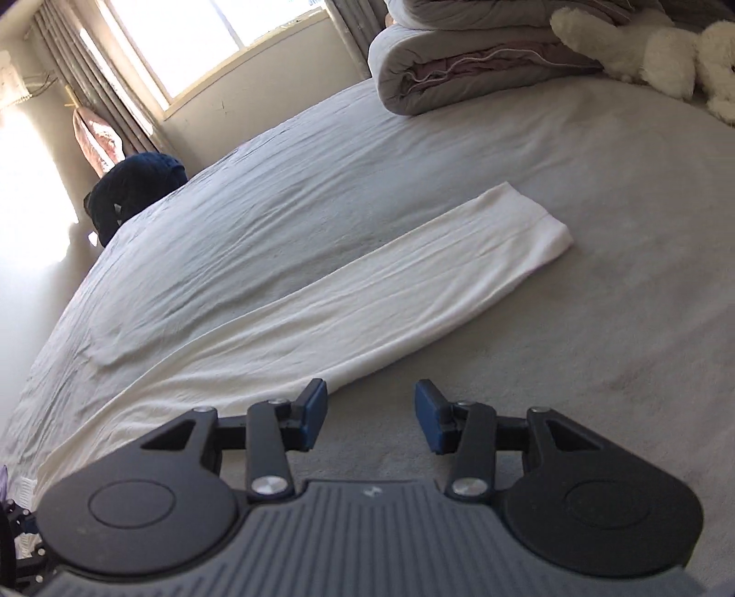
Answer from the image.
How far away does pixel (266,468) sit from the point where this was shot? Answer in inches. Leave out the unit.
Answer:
2.5
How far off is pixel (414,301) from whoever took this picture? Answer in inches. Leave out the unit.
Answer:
8.1
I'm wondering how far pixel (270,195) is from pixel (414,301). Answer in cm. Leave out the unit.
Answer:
36.5
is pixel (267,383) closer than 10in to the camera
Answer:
yes
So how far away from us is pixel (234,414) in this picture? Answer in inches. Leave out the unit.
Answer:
8.1
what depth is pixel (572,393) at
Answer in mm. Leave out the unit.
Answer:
125
